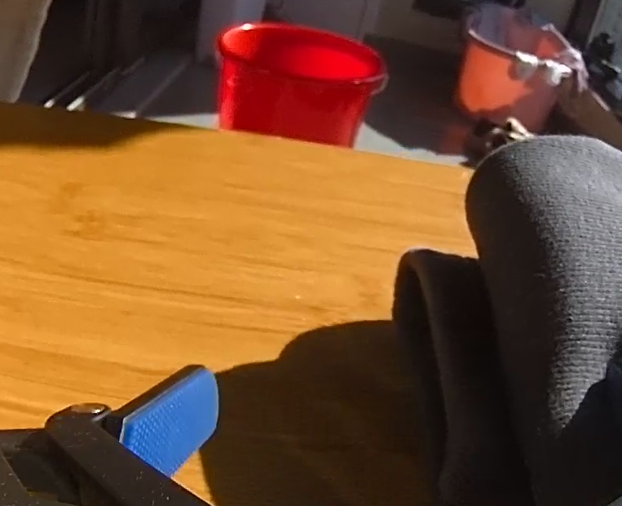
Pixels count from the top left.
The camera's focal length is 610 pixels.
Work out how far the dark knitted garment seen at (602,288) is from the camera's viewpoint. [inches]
It's roughly 5.2 inches from the lens.

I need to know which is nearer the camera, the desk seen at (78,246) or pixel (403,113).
The closer one is the desk seen at (78,246).

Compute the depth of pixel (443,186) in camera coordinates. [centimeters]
I'd estimate 33.3 centimeters.

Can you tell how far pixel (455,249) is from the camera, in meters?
Roughly 0.281 meters.

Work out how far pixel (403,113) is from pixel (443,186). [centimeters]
About 163.9 centimeters.

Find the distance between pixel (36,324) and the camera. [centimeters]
Roughly 19.6 centimeters from the viewpoint.

